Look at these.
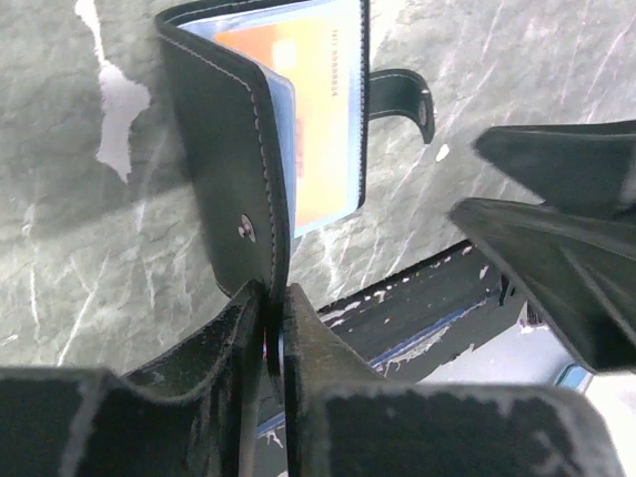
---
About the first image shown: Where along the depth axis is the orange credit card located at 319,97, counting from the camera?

182 mm

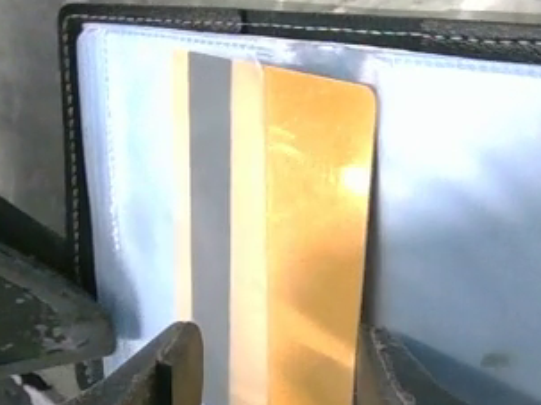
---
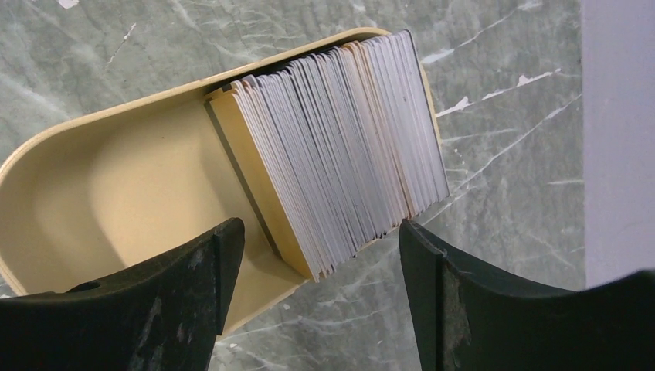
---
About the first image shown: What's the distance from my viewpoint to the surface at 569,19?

286 mm

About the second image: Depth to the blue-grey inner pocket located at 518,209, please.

125 mm

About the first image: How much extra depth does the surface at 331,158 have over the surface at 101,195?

41 mm

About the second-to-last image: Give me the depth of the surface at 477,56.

127 mm

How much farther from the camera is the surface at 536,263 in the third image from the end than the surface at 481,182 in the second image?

39 mm

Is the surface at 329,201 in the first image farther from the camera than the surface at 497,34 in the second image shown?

yep

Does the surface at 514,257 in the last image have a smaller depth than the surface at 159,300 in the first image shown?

nope

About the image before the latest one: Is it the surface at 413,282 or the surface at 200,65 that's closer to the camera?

the surface at 413,282

